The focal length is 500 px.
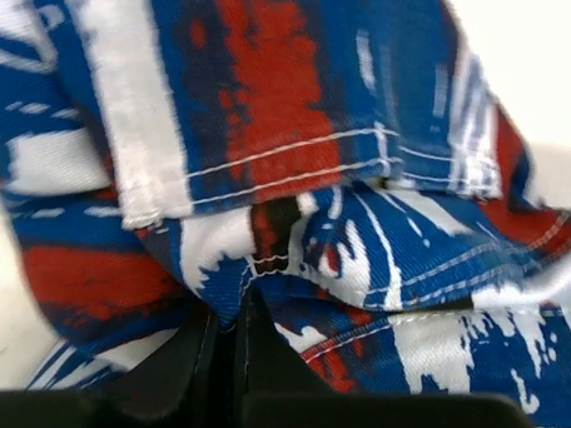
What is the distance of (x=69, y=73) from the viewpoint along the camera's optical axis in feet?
0.43

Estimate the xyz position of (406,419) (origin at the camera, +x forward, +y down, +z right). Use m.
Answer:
(0.032, 0.014, 0.008)

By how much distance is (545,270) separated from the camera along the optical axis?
14.8 centimetres

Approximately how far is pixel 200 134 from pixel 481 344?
93mm

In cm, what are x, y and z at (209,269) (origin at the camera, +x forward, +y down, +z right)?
(12.5, 1.4, -1.9)

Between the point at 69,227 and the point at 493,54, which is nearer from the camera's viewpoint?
the point at 69,227

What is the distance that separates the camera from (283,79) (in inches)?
4.92

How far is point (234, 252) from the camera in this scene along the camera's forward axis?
125 mm

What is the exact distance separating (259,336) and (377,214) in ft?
0.15

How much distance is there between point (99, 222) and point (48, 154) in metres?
0.02

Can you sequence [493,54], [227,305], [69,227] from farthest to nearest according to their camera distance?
[493,54], [69,227], [227,305]

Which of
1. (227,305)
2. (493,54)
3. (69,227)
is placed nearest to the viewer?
(227,305)

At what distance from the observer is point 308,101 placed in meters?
0.12

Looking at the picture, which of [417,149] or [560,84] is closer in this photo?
[417,149]

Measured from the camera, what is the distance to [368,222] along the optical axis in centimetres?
12.8

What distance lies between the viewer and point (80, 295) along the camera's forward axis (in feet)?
0.47

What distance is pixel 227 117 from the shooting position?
124mm

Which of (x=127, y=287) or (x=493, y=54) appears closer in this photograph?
(x=127, y=287)

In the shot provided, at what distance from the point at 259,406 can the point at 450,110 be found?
0.434 feet

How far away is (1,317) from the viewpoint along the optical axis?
18.6 centimetres

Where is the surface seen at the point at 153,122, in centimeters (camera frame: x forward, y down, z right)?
(12.5, -2.3, -3.4)

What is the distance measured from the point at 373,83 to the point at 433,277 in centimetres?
5.1

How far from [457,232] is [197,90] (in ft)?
0.26
